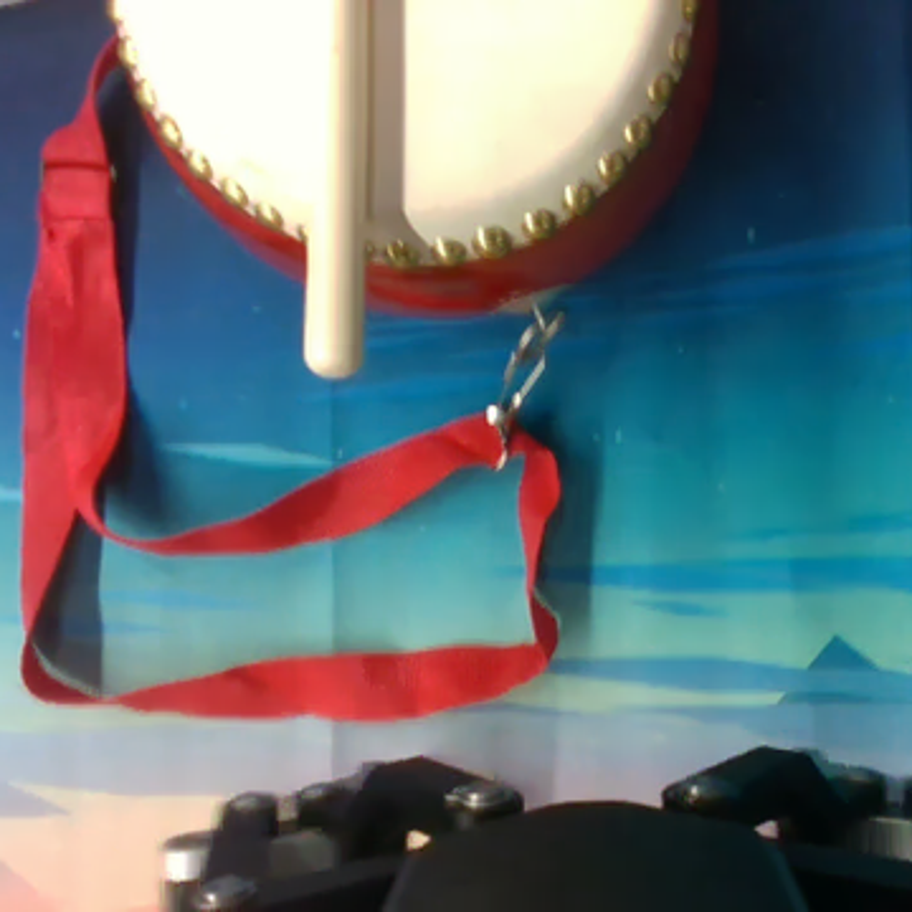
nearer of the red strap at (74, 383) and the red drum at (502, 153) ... the red drum
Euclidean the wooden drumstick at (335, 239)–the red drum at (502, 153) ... 0.05 metres
